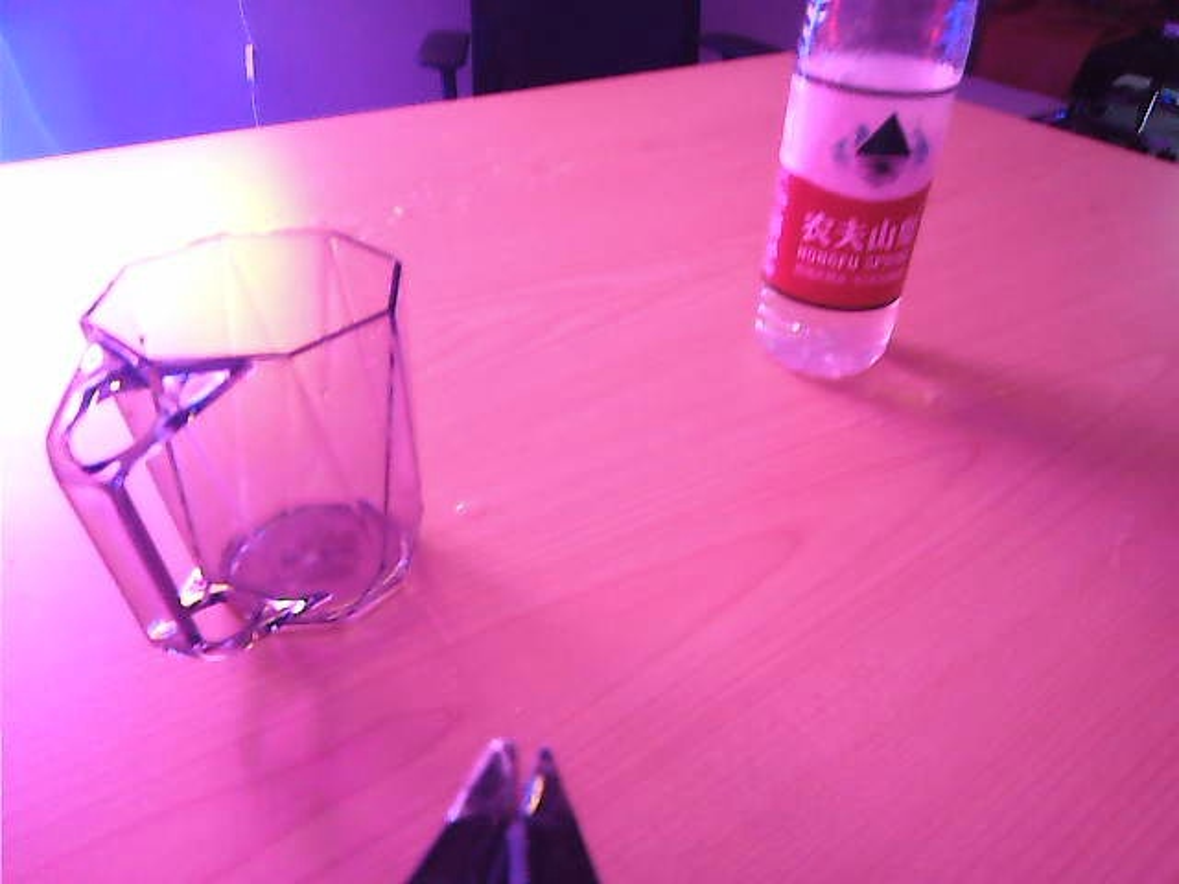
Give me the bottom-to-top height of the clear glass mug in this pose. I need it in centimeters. 10.4
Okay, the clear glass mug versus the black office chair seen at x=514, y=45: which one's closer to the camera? clear glass mug
